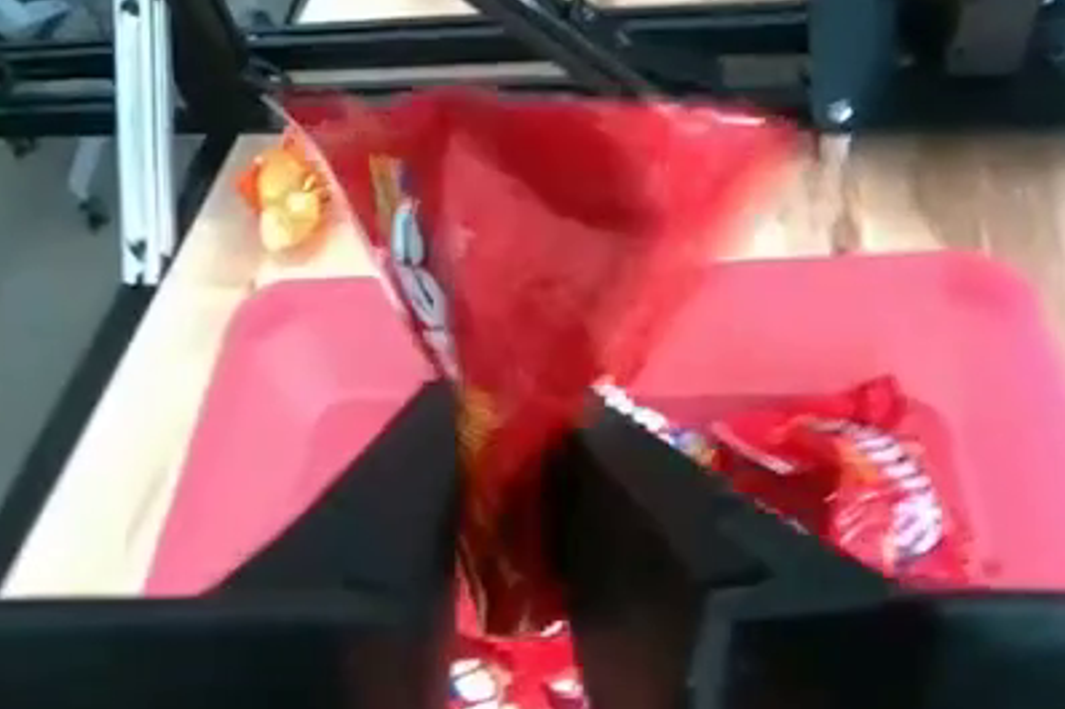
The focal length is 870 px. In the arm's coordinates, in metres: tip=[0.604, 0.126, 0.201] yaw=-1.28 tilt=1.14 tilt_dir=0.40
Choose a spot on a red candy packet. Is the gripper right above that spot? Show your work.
Red candy packet: at (552, 234)
Where the gripper would land: (513, 414)
Offset right in the image ≈ 0.008 m
Offset up in the image ≈ 0.004 m
Image right, in the arm's axes = (cos(yaw), sin(yaw)) = (cos(-1.28), sin(-1.28)) = (0.287, -0.958)
Image up, in the arm's axes = (-sin(yaw), cos(yaw)) = (0.958, 0.287)
Move = offset right × image right + offset up × image up = 0.008 × (0.287, -0.958) + 0.004 × (0.958, 0.287) = (0.006, -0.007) m
New position = tip + move = (0.604, 0.126) + (0.006, -0.007) = (0.610, 0.119) m
Length of the move = √(0.006² + (-0.007)²) = 0.009 m
Lined up (within 0.02 m)? 0.009 < 0.02, so yes
